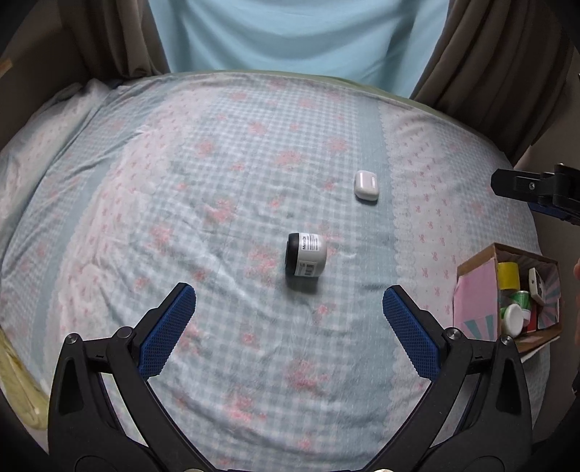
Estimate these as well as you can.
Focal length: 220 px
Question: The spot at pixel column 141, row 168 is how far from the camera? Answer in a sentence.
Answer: The camera is separated from the spot at pixel column 141, row 168 by 37.3 cm.

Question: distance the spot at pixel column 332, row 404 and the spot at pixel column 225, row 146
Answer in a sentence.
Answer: The actual distance between the spot at pixel column 332, row 404 and the spot at pixel column 225, row 146 is close to 46.1 cm.

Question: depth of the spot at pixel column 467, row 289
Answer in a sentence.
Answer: From the viewpoint of this photo, the spot at pixel column 467, row 289 is 25.9 cm away.

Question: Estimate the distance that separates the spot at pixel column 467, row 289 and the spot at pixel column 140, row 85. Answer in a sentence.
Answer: Between the spot at pixel column 467, row 289 and the spot at pixel column 140, row 85, the distance is 101.6 cm.

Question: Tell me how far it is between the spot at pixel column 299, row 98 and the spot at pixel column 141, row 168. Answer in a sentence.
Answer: Measured in 3D, the distance from the spot at pixel column 299, row 98 to the spot at pixel column 141, row 168 is 40.8 cm.

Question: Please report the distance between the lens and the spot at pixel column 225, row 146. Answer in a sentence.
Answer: In camera coordinates, the spot at pixel column 225, row 146 has a depth of 40.7 cm.

